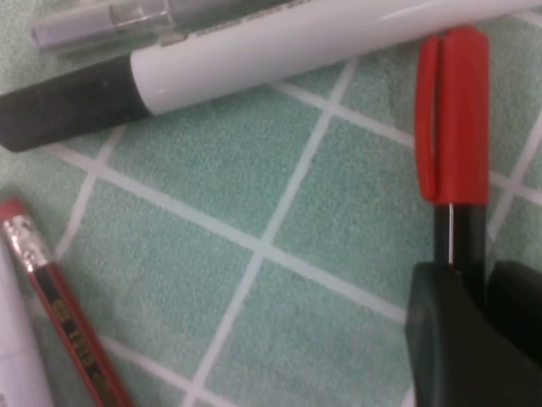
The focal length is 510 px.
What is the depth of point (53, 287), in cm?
12.6
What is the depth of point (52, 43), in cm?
12.9
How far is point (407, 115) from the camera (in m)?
0.126
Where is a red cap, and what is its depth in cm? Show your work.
Pixel: (452, 92)
Opposite edges: (451, 202), (452, 29)
Size in the image = √((452 - 451)² + (202 - 29)²) = 173 px
True size ≈ 3.8 cm
Distance from the camera = focal length × true size / size in the image = 510 × 3.8 / 173 = 11.2 cm
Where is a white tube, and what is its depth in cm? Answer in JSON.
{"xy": [303, 36], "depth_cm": 11.2}
